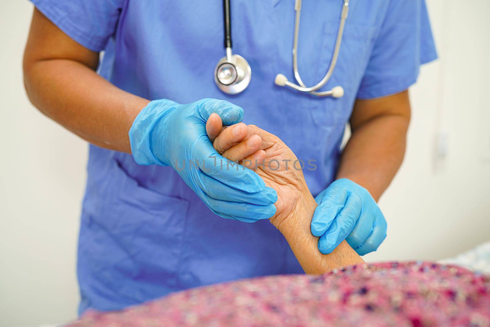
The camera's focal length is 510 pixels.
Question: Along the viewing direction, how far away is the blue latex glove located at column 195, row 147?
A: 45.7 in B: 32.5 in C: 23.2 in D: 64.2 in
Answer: C

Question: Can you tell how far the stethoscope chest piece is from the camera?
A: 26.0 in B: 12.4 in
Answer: A

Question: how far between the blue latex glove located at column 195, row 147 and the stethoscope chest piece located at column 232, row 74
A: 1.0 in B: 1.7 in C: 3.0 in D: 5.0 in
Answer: D

